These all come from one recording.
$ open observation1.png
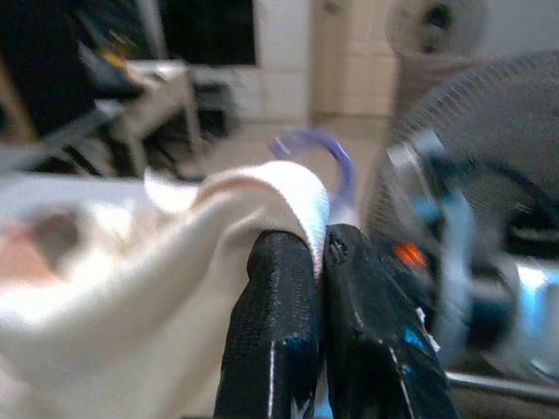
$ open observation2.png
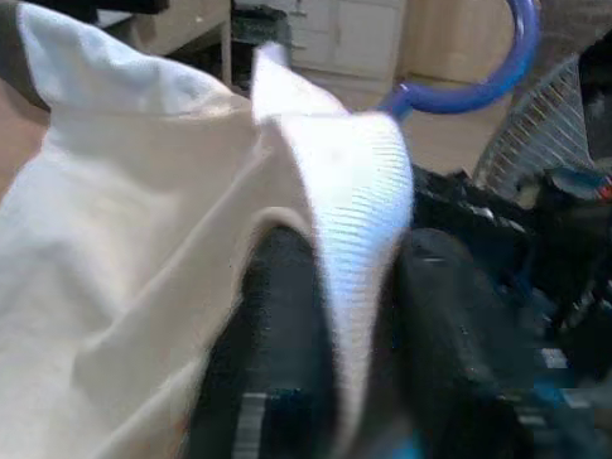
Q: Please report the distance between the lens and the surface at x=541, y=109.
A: ~0.515 metres
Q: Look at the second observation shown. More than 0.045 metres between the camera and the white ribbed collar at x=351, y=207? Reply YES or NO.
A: YES
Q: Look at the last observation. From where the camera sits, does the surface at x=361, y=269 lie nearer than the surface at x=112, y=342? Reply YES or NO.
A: YES
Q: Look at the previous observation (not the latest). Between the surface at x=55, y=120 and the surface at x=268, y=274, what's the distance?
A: ~1.030 metres
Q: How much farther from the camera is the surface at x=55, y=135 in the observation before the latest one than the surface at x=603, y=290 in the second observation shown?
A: 0.772 metres
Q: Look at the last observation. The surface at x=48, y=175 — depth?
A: ~0.188 metres
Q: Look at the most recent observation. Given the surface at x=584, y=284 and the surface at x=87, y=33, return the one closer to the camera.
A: the surface at x=584, y=284
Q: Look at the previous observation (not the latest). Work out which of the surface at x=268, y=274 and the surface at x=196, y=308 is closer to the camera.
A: the surface at x=268, y=274
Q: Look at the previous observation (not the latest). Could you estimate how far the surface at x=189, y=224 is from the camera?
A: ~0.096 metres
